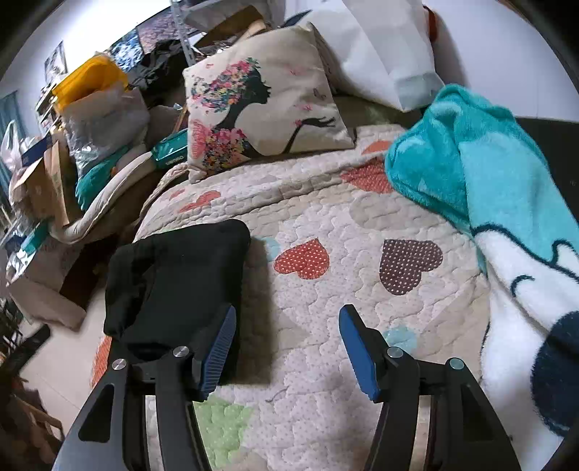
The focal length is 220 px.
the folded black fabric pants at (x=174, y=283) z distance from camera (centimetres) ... 21.2
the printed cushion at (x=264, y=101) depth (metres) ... 0.370
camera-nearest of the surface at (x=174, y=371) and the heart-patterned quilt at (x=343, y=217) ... surface at (x=174, y=371)
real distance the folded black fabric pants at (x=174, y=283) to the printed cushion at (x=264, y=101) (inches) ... 14.6
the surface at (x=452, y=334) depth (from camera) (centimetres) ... 14.8
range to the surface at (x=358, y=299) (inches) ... 8.1
